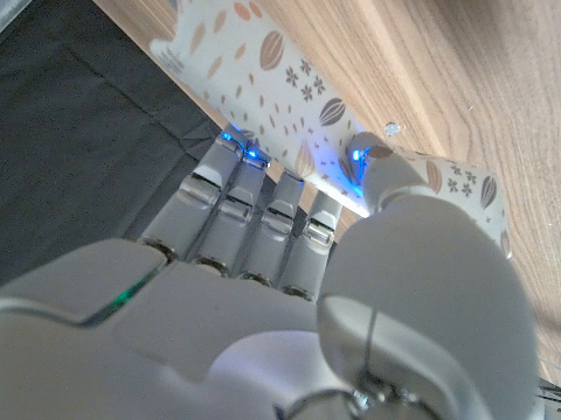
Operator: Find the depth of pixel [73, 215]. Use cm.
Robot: around 68.0 cm
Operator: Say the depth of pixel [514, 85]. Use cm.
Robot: around 20.4 cm
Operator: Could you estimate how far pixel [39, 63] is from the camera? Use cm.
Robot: around 60.1 cm
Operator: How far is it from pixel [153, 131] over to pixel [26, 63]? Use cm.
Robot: around 25.4 cm
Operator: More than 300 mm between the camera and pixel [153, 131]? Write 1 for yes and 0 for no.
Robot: 1
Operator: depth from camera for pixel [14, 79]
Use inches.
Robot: around 23.5 in
